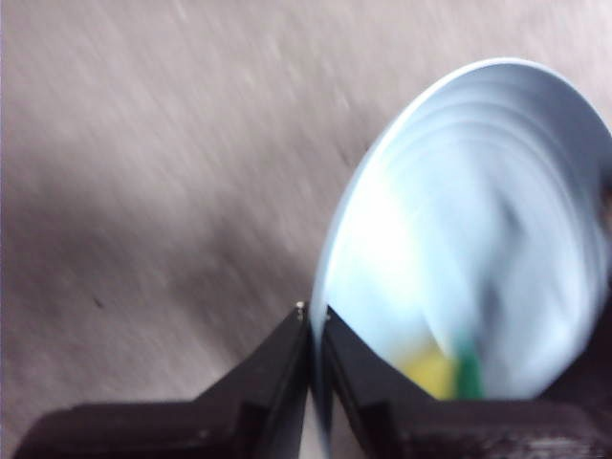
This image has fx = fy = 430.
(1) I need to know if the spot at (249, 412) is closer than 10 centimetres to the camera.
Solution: Yes
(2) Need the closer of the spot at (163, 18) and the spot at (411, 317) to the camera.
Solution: spot at (411, 317)
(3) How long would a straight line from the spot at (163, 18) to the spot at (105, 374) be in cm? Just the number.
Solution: 25.9
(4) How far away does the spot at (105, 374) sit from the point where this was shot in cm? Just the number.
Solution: 22.6
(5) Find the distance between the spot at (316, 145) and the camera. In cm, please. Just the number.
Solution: 33.8
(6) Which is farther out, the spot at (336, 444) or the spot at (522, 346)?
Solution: spot at (522, 346)
